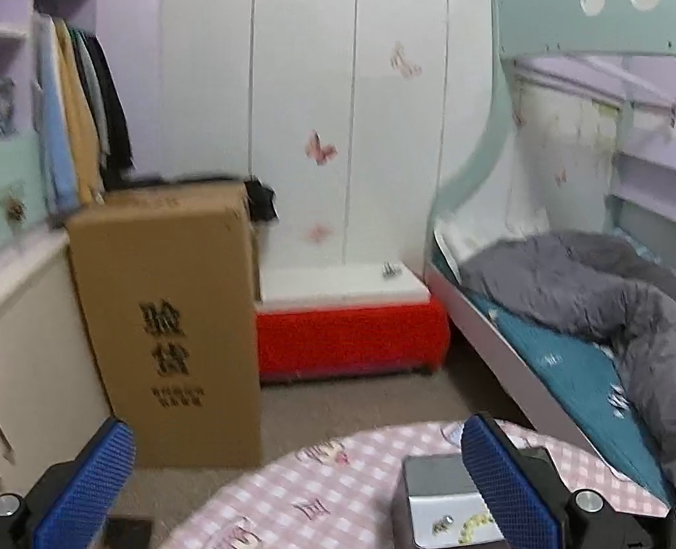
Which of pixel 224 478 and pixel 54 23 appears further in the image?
pixel 224 478

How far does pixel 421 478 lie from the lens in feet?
1.067

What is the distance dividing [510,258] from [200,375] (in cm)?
118.5

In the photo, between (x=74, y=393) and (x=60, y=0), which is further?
(x=60, y=0)

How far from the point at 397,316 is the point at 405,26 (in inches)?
45.49

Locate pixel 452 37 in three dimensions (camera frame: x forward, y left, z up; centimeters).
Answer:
(145.2, -49.9, 99.4)

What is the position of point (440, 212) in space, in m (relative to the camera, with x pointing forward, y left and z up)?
(1.716, -0.445, 0.273)

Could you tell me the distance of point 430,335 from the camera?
1548 millimetres

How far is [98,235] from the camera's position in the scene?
81.2 cm

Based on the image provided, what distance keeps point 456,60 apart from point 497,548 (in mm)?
1715

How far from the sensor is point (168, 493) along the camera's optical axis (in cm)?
103.5

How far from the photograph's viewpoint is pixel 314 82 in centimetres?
144.1

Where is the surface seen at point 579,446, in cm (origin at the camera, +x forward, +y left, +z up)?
(81.2, -61.2, -40.6)

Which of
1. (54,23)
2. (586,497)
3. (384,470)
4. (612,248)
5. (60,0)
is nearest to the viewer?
(586,497)

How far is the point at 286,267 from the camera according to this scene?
1679mm

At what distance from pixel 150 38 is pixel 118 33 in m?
0.124

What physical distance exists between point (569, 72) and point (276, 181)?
1.491 m

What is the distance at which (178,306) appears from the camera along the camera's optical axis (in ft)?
3.044

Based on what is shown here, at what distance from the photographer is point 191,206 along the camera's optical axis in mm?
876

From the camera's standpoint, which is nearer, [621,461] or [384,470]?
[384,470]

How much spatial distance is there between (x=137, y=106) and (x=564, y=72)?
184.3 centimetres

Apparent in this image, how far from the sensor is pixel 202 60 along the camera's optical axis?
131.5 centimetres

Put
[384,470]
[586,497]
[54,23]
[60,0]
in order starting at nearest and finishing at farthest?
[586,497]
[384,470]
[54,23]
[60,0]
